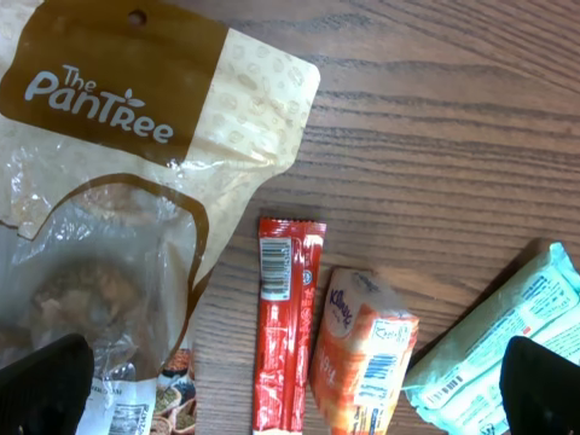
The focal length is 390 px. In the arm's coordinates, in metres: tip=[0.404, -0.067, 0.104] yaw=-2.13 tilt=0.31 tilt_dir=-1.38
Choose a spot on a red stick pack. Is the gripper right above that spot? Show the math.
Red stick pack: pixel (289, 237)
Where the gripper would land: (240, 233)
Gap right in the image ~ 0.023 m
Gap up in the image ~ -0.001 m
Image right, in the arm's axes = (cos(yaw), sin(yaw)) = (cos(-2.13), sin(-2.13)) = (-0.531, -0.848)
Image up, in the arm's axes = (-sin(yaw), cos(yaw)) = (0.848, -0.531)
Move = gap right * image right + gap up * image up = 0.023 * (-0.531, -0.848) + (-0.001) * (0.848, -0.531) = (-0.013, -0.019) m
Goal = tip + move = (0.404, -0.067) + (-0.013, -0.019) = (0.391, -0.086) m
Length of the move = sqrt((-0.013)**2 + (-0.019)**2) = 0.023 m
Lined up (within 0.02 m)? 0.023 >= 0.02, so no
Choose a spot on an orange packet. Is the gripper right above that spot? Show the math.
Orange packet: pixel (367, 334)
Where the gripper would land: (240, 233)
Gap right in the image ~ 0.049 m
Gap up in the image ~ -0.034 m
Image right, in the arm's axes = (cos(yaw), sin(yaw)) = (cos(-2.13), sin(-2.13)) = (-0.531, -0.848)
Image up, in the arm's axes = (-sin(yaw), cos(yaw)) = (0.848, -0.531)
Move = gap right * image right + gap up * image up = 0.049 * (-0.531, -0.848) + (-0.034) * (0.848, -0.531) = (-0.055, -0.023) m
Goal = tip + move = (0.404, -0.067) + (-0.055, -0.023) = (0.349, -0.090) m
Length of the move = sqrt((-0.055)**2 + (-0.023)**2) = 0.060 m
Lined up (within 0.02 m)? 0.060 >= 0.02, so no
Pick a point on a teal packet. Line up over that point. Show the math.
Teal packet: pixel (541, 308)
Where the gripper would land: (240, 233)
Gap right in the image ~ 0.169 m
Gap up in the image ~ -0.049 m
Image right, in the arm's axes = (cos(yaw), sin(yaw)) = (cos(-2.13), sin(-2.13)) = (-0.531, -0.848)
Image up, in the arm's axes = (-sin(yaw), cos(yaw)) = (0.848, -0.531)
Move = gap right * image right + gap up * image up = 0.169 * (-0.531, -0.848) + (-0.049) * (0.848, -0.531) = (-0.131, -0.117) m
Goal = tip + move = (0.404, -0.067) + (-0.131, -0.117) = (0.273, -0.184) m
Length of the move = sqrt((-0.131)**2 + (-0.117)**2) = 0.176 m
Lined up before moving (within 0.02 m)? 0.176 >= 0.02, so no
